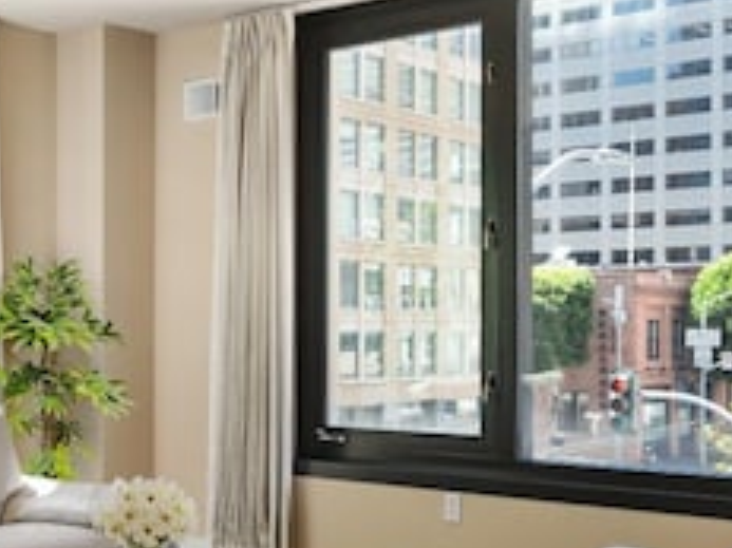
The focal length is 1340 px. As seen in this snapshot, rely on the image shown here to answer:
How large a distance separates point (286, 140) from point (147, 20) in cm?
97

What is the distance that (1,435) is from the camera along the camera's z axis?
5227 millimetres

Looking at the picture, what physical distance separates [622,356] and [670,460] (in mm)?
459

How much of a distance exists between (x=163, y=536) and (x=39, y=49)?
12.7 feet

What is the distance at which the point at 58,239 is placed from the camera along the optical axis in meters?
6.72

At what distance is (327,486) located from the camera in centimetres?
627

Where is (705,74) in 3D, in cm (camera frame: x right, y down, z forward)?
(127, -76, 557)

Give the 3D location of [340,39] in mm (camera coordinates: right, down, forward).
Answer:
(-135, -1100, 6483)

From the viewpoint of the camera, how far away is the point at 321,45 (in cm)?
653

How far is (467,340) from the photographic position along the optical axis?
6086 mm

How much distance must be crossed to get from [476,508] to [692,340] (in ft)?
3.62

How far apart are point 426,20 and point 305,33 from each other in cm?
64

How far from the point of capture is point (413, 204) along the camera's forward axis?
6287 mm

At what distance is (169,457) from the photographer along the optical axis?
671 centimetres

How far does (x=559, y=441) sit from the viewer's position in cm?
584

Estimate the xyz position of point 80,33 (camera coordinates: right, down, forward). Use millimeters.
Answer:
(-1443, -1228, 6752)

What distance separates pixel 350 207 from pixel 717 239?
172cm

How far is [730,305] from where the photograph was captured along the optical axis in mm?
5447
